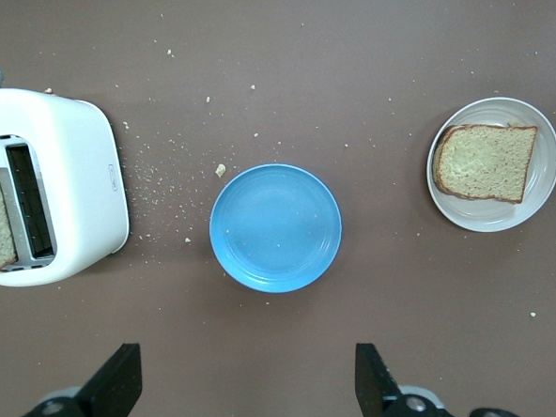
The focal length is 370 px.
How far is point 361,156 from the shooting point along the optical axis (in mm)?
557

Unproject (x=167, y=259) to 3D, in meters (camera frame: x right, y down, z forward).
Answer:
(-0.176, 0.082, 0.576)

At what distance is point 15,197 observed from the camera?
0.399 m

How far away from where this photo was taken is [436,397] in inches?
24.49

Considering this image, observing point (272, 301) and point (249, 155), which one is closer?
point (249, 155)

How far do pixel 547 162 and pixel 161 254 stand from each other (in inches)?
23.81

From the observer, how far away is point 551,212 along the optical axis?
577 mm

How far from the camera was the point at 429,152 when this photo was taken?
1.828ft

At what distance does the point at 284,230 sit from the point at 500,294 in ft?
1.222

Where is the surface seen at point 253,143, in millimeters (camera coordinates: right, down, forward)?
(-38, -98, 551)

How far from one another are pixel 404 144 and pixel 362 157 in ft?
0.219

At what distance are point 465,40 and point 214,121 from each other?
15.21 inches

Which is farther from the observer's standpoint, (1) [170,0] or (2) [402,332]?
(2) [402,332]

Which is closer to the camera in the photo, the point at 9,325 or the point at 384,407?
the point at 384,407

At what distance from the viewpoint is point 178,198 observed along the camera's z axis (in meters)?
0.561

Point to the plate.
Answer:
(547, 186)

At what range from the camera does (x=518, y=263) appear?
58.9cm

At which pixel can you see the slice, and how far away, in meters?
[486, 161], 0.541 meters

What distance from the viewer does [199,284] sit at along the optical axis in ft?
1.915
